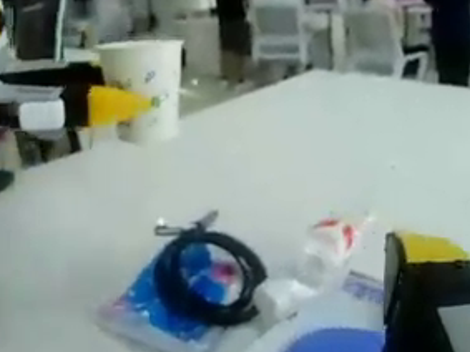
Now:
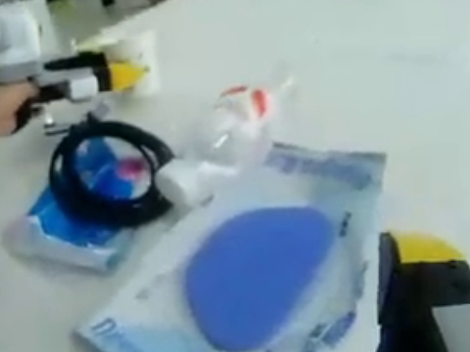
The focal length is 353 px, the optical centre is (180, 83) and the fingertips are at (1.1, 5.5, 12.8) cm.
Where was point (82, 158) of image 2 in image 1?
[184, 260]
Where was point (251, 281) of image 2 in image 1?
out of view
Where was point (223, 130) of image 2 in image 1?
[310, 254]
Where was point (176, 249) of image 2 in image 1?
out of view
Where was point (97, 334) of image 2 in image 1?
out of view
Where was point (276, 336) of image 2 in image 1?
out of view
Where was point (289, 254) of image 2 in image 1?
out of view
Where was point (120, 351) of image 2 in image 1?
out of view
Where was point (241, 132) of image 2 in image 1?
[330, 261]
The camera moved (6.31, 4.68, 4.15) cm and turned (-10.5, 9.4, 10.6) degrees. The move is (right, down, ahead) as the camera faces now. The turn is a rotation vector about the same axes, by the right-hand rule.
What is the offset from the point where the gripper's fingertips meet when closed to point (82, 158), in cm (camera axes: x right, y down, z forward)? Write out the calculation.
Match in image 1: (184, 260)
Lens distortion: too large to triangulate
Depth by eye ≈ 29.4 cm
Right of the camera ≈ -8.5 cm
Down from the camera ≈ 6.5 cm
From the fingertips = (right, down, depth) - fingertips = (-8.5, 6.5, 29.4) - (1.1, 5.5, 12.8) = (-9.6, 1.0, 16.6) cm
Between the fingers? no
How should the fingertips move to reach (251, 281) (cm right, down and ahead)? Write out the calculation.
Match in image 1: out of view, so can't triangulate
Depth by eye ≈ 17.9 cm
Right of the camera ≈ 4.2 cm
Down from the camera ≈ 11.5 cm
From the fingertips = (right, down, depth) - fingertips = (4.2, 11.5, 17.9) - (1.1, 5.5, 12.8) = (3.1, 6.0, 5.1) cm
Between the fingers? no
